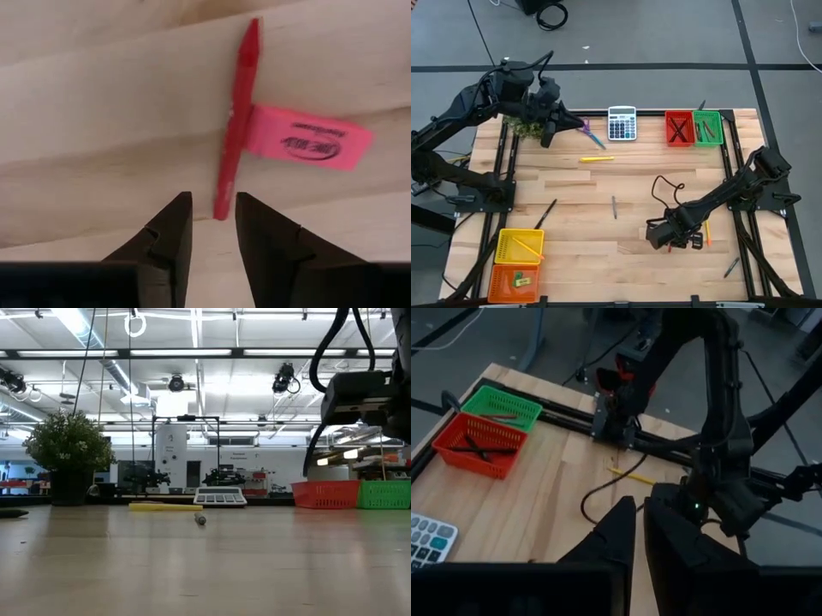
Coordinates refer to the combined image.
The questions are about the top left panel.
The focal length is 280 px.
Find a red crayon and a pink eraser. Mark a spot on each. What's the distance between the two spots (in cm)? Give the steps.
Red crayon: at (235, 127), depth ≈ 11.1 cm
Pink eraser: at (308, 141), depth ≈ 11.2 cm
Offset in the image plane ≈ 3.0 cm
Depth offset = 11.2 − 11.1 = 0.1 cm
Straight-line distance = √(offset in the image plane² + depth offset²) = √(3.0² + 0.1²) = 3.0 cm
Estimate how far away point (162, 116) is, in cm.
11.1
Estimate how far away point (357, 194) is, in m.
0.131
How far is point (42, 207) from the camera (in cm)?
13.8
